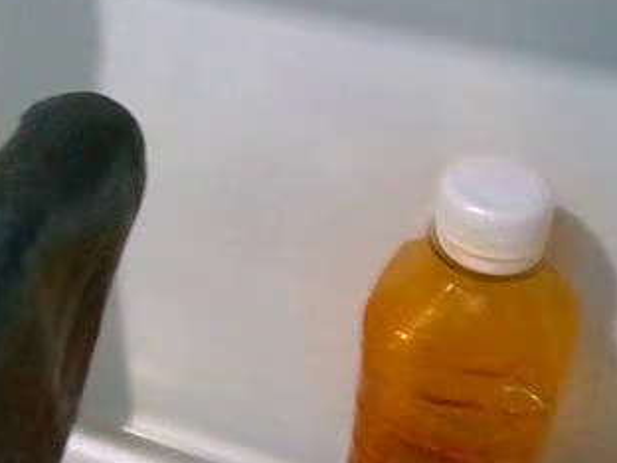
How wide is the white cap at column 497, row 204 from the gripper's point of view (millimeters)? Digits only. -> 29
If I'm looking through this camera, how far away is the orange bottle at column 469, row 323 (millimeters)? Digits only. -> 210
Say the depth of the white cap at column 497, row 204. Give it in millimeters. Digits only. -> 199
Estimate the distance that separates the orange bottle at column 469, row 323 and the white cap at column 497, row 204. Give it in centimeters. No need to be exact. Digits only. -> 3
